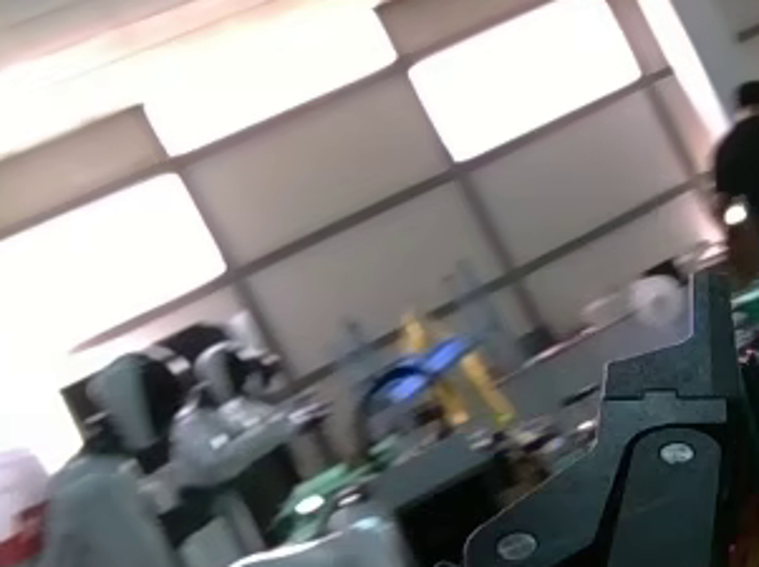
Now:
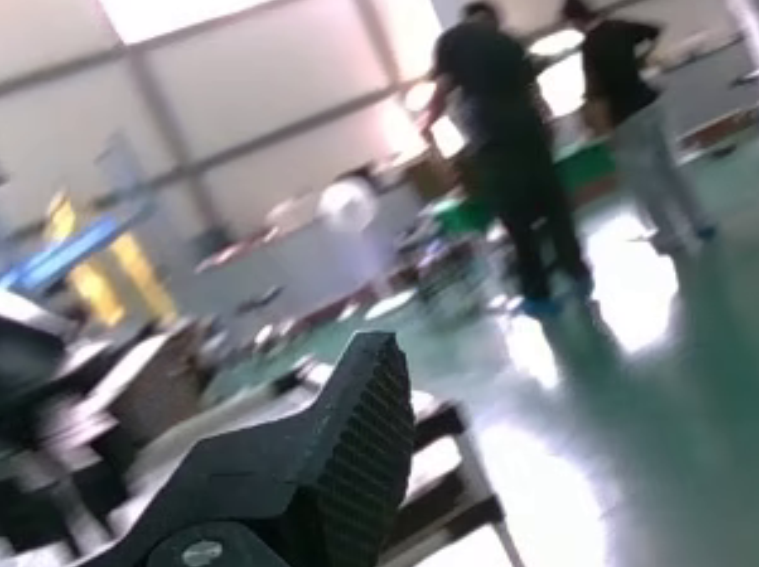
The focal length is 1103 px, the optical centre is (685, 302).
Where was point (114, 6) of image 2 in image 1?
[445, 133]
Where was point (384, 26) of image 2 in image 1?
[679, 125]
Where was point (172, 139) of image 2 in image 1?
[498, 250]
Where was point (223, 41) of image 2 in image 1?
[537, 154]
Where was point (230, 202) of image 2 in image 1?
[549, 303]
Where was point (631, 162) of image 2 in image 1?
out of view
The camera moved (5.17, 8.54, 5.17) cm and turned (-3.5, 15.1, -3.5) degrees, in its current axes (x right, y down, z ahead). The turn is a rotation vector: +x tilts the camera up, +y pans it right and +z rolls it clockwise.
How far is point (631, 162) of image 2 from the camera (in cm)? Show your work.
Match in image 1: out of view, so can't triangulate
Depth ~ 616.5 cm
